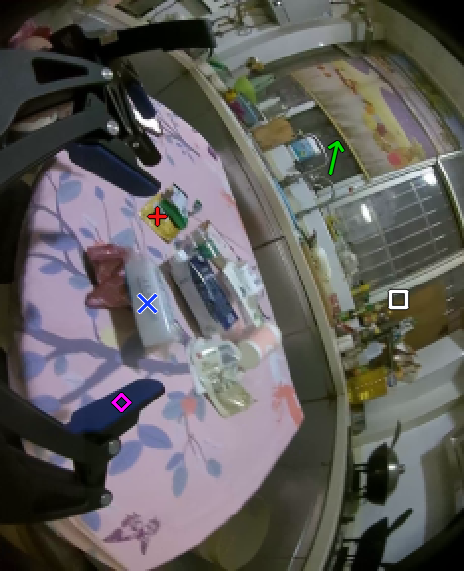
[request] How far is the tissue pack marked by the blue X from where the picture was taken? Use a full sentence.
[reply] The tissue pack marked by the blue X sits 20.8 centimetres from the camera.
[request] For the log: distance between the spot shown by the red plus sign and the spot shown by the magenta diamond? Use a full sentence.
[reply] The direct distance between the spot shown by the red plus sign and the spot shown by the magenta diamond works out to 31.4 centimetres.
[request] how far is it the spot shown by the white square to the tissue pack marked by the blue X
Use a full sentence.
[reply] Measured in 3D, the distance from the spot shown by the white square to the tissue pack marked by the blue X is 155.6 centimetres.
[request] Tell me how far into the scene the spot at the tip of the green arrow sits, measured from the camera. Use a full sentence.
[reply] From the viewpoint of this photo, the spot at the tip of the green arrow is 106.8 centimetres away.
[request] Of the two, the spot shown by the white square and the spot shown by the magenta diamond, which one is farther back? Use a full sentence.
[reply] As for the spot shown by the white square and the spot shown by the magenta diamond, the farther away is the spot shown by the white square.
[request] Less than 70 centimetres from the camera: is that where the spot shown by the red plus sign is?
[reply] yes
